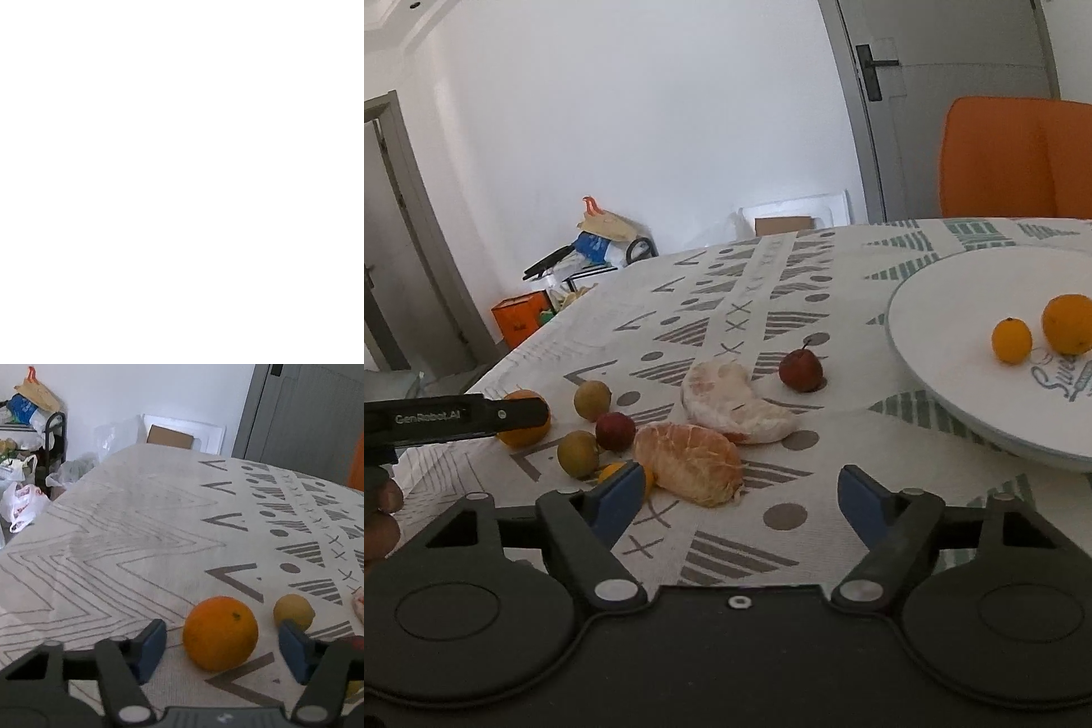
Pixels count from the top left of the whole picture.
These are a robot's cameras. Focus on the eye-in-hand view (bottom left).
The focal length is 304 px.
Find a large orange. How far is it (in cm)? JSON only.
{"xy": [220, 633], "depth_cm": 14.2}
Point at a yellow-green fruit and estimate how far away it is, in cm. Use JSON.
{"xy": [293, 610], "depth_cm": 19.1}
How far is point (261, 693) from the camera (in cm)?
15.7
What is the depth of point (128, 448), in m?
0.429
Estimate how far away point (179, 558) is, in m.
0.232
